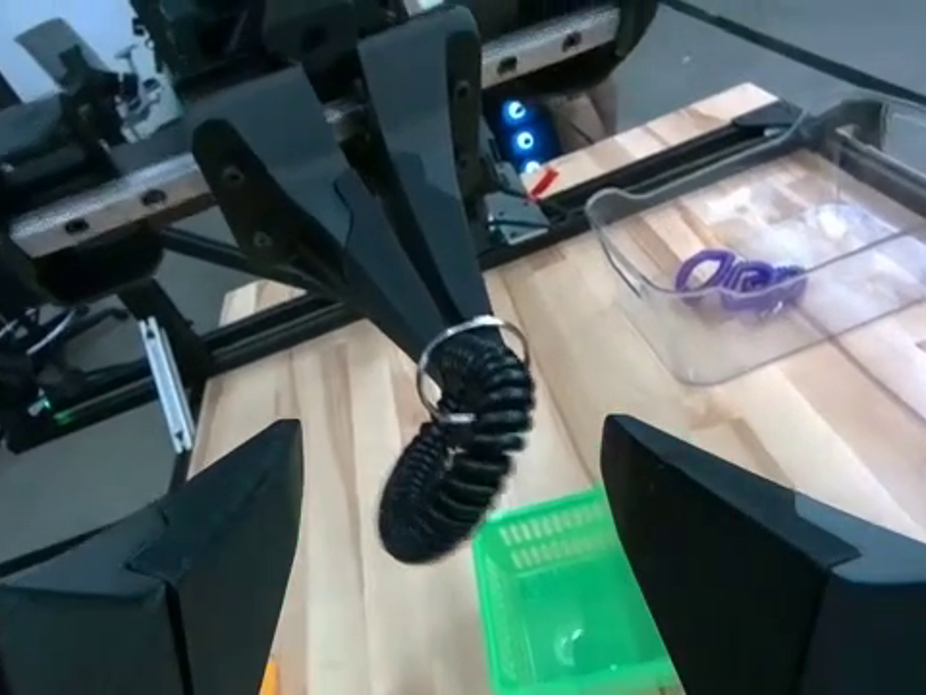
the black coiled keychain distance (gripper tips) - 0.5 inches
